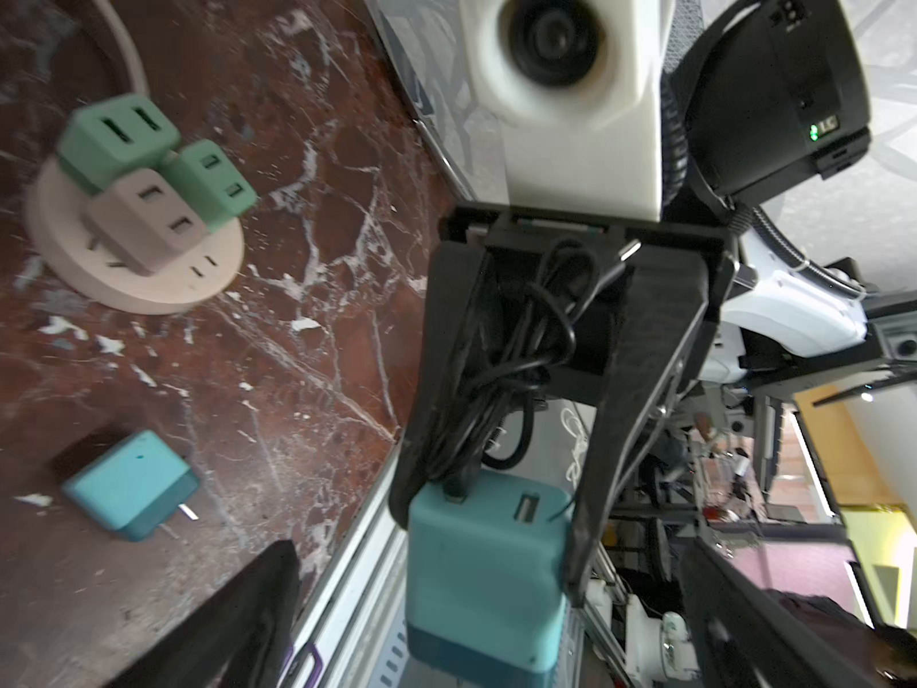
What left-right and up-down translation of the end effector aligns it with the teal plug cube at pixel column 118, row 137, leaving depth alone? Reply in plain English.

Aligning the claw with the teal plug cube at pixel column 118, row 137 in the gripper's frame takes 0.190 metres left and 0.087 metres up.

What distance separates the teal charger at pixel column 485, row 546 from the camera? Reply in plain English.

The teal charger at pixel column 485, row 546 lies at roughly 0.089 metres from the camera.

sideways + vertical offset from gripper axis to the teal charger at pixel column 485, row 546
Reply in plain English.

Centering the claw on the teal charger at pixel column 485, row 546 means moving it 0.001 metres left and 0.008 metres up.

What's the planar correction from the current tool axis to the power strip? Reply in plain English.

To center the power strip on the tool axis, the gripper moves 0.194 metres left and 0.011 metres up.

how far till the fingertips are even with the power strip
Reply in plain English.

The along-axis distance from the fingertips to the power strip works out to 0.195 metres.

